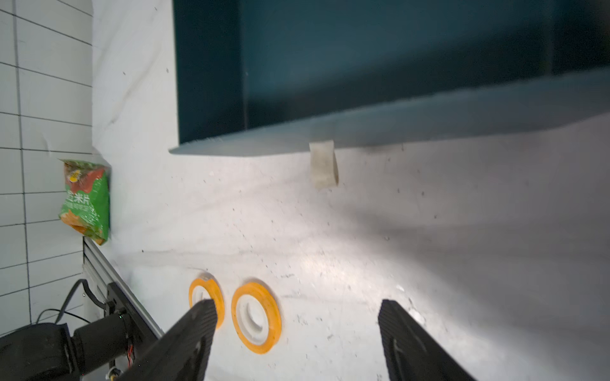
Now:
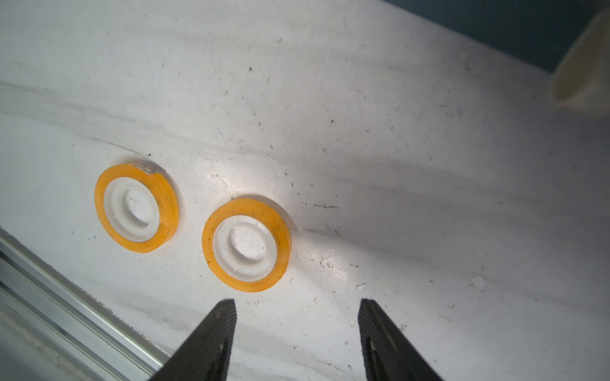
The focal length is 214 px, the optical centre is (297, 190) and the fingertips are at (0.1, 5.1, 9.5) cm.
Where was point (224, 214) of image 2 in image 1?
[237, 295]
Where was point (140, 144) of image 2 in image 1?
[203, 264]
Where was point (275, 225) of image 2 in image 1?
[263, 297]
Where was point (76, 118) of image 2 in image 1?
[181, 259]
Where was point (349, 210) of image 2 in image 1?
[300, 275]
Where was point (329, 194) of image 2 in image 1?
[286, 267]
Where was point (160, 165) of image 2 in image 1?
[211, 273]
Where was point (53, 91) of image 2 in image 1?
[174, 249]
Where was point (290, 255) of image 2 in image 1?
[280, 318]
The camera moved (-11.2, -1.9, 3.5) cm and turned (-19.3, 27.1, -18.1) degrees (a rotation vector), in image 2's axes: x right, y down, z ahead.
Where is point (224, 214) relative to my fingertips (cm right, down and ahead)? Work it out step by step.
Same point in image 1: (237, 295)
Lens distortion: small
Corrected for the turn = (237, 295) rotated by (19.3, -27.1, 18.1) degrees = (86, 189)
Shift in x = 86 − 224 = -138 px
Pixels from centre = 86 − 297 = -211 px
Depth = (focal length × move right − pixels from centre × move ahead) ÷ shift = (214 × (-11.2) − (-211) × 3.5) ÷ (-138) = (-2396.8 − (-738.5)) ÷ (-138) = -1658.3 ÷ (-138) = 12.0 cm
Right of the camera = (x − centre x) × depth ÷ focal length = (224 − 297) × 12.0 ÷ 214 = -4.1 cm
Down from the camera = (y − centre y) × depth ÷ focal length = (214 − 190) × 12.0 ÷ 214 = 1.3 cm
From the fingertips = (right, down, depth) − fingertips = (-4.1, 1.3, 12.0) − (0.1, 5.1, 9.5) = (-4.2, -3.8, 2.5) cm
Would closing now pinch that exact spot? no
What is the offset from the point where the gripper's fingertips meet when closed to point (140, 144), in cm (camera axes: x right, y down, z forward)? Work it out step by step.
Same point in image 1: (203, 264)
Lens distortion: small
Corrected for the turn = (203, 264) rotated by (19.3, -27.1, 18.1) degrees = (28, 138)
Shift in x = 28 − 140 = -112 px
Pixels from centre = 28 − 297 = -269 px
Depth = (focal length × move right − pixels from centre × move ahead) ÷ shift = (214 × (-11.2) − (-269) × 3.5) ÷ (-112) = (-2396.8 − (-941.5)) ÷ (-112) = -1455.3 ÷ (-112) = 13.0 cm
Right of the camera ≈ -9.6 cm
Down from the camera ≈ -2.6 cm
From the fingertips = (right, down, depth) − fingertips = (-9.6, -2.6, 13.0) − (0.1, 5.1, 9.5) = (-9.7, -7.7, 3.5) cm
Would closing now pinch that exact spot? no
